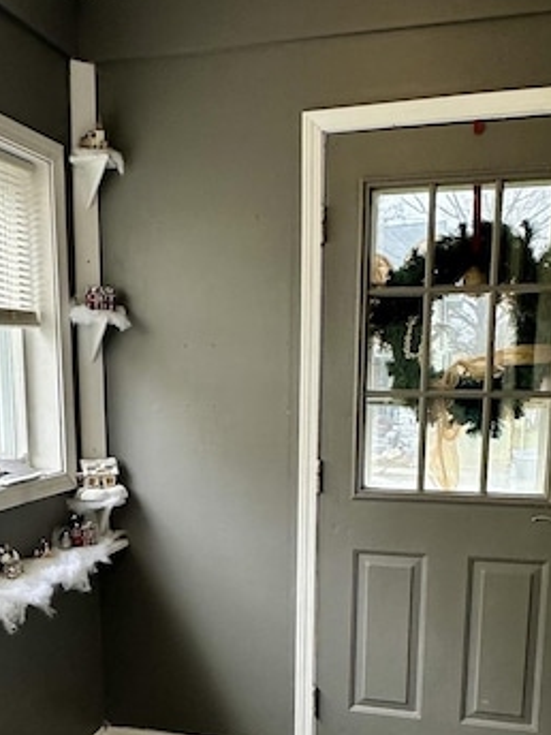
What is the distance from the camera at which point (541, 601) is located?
103 inches

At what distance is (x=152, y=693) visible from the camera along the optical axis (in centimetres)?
289

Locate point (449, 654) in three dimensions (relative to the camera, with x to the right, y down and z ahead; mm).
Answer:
(570, 948, 2664)

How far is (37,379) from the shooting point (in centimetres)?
274

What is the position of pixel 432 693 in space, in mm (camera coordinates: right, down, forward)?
(521, 1085, 2670)

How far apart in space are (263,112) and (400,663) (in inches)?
71.9

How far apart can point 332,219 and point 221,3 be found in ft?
2.43

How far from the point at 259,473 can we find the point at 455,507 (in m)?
0.65

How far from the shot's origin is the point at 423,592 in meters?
2.69

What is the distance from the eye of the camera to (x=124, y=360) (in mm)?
2908

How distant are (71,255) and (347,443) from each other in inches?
43.8

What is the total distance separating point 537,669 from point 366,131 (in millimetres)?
1759

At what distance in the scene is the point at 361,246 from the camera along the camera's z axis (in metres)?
2.75

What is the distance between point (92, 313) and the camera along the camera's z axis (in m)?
2.77

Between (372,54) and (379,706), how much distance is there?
2.05 meters

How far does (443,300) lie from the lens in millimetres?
2710

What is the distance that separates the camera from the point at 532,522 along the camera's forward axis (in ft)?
8.60

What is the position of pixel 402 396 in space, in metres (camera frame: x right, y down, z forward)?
(0.40, 0.11, 2.72)
